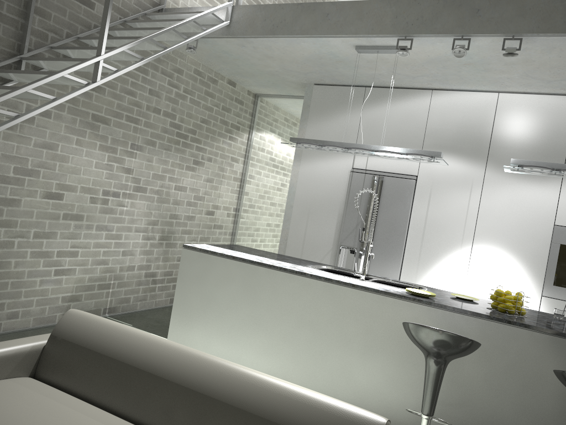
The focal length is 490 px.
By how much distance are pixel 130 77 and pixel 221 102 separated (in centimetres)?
161

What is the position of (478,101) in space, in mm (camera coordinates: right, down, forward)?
(2046, -1160, 5132)

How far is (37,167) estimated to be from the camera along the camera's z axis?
165 inches

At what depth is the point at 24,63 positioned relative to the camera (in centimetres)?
387

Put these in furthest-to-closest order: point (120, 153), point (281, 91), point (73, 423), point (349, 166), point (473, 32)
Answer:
point (281, 91), point (349, 166), point (120, 153), point (473, 32), point (73, 423)

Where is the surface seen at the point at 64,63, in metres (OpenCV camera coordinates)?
(-1.65, -1.13, 3.72)

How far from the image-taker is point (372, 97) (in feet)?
18.5

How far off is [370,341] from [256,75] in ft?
12.4

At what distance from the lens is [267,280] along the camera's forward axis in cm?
396

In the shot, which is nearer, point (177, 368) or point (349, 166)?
point (177, 368)

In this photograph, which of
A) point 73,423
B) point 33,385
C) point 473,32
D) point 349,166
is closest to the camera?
point 73,423

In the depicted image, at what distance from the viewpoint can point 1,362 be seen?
2.38 metres

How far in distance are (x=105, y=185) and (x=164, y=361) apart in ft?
9.93

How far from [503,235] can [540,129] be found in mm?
1107

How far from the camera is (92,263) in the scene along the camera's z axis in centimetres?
489

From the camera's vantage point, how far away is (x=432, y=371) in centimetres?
290

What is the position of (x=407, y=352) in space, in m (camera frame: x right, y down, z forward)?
(0.87, 0.98, 3.43)

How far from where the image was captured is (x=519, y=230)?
488cm

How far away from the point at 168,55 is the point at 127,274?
2.44m

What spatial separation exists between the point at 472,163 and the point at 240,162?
3.22 m

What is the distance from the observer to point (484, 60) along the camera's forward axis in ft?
14.0

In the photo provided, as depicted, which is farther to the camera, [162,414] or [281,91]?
[281,91]
